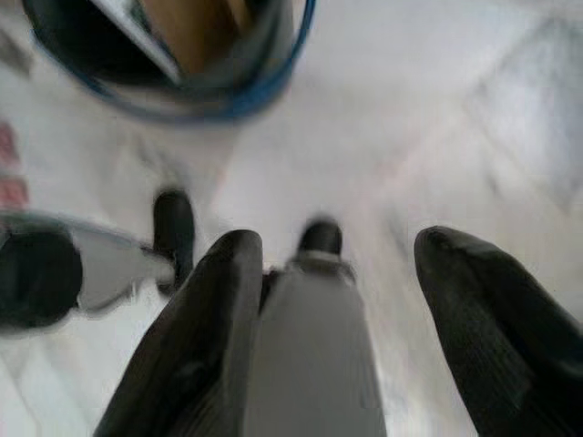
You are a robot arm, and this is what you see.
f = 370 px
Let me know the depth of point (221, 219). Somewhere near 66.9 centimetres.
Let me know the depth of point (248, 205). Somewhere near 65.7 centimetres.
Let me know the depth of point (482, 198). Somewhere near 61.4 centimetres.
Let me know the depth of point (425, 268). Somewhere near 9.5 centimetres.
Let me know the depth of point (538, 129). Somewhere near 59.5 centimetres.
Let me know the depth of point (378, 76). Somewhere near 60.9 centimetres.
